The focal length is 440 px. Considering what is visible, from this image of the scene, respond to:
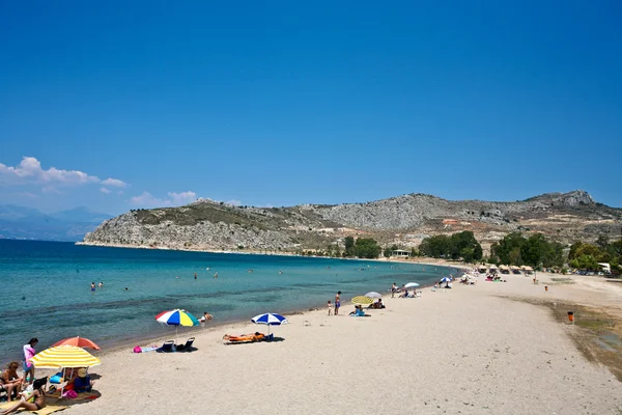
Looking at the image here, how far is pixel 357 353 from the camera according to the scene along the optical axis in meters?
18.7

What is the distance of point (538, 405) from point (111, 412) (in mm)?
11861

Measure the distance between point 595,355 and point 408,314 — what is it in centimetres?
1351

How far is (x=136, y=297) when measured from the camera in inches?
1601

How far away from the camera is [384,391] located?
44.1 feet

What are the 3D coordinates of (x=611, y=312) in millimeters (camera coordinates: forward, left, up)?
(34781, -23961, -8401)

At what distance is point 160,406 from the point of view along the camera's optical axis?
11.8 meters

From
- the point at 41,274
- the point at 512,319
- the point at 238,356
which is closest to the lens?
the point at 238,356

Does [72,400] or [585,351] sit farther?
[585,351]

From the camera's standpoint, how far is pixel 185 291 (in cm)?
4791

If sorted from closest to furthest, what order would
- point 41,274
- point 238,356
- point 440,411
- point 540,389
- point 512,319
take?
point 440,411 → point 540,389 → point 238,356 → point 512,319 → point 41,274

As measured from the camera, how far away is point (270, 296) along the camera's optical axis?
148 ft

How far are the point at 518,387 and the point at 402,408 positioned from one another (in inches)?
191

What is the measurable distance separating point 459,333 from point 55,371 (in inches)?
756

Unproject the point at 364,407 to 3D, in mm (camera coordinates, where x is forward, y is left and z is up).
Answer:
(12055, -1477, -5522)

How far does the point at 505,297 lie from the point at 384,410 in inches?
1589

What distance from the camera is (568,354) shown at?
19281 millimetres

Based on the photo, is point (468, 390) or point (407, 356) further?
point (407, 356)

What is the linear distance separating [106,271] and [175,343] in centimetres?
6134

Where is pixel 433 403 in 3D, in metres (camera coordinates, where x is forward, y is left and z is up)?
(12.47, -3.52, -5.59)

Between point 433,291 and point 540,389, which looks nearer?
point 540,389

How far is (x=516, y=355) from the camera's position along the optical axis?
1886cm

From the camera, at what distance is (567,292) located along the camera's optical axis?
2110 inches
